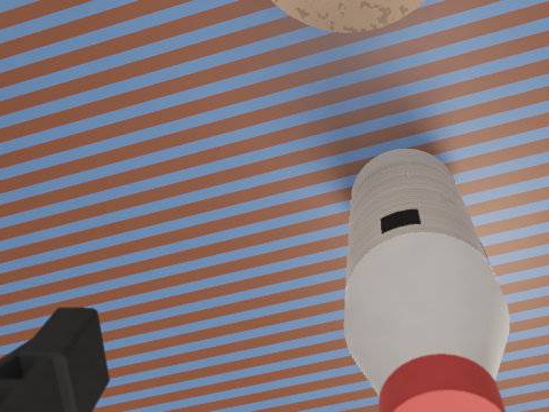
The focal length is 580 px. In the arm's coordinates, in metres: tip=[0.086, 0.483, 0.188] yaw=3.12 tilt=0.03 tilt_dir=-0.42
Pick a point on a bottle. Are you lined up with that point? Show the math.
Bottle: pixel (421, 291)
Where the gripper would land: (353, 144)
Gap right in the picture ≈ 0.020 m
Gap up in the picture ≈ -0.007 m
Picture right, in the arm's axes = (cos(yaw), sin(yaw)) = (cos(3.12), sin(3.12)) = (-1.000, 0.022)
Picture up, in the arm's axes = (-sin(yaw), cos(yaw)) = (-0.022, -1.000)
Move = gap right × picture right + gap up × picture up = 0.020 × (-1.000, 0.022) + (-0.007) × (-0.022, -1.000) = (-0.020, 0.007) m
Goal = tip + move = (0.086, 0.483) + (-0.020, 0.007) = (0.066, 0.490) m
Distance to move = √((-0.020)² + 0.007²) = 0.021 m
Lined up (within 0.02 m)? 0.021 ≥ 0.02, so no
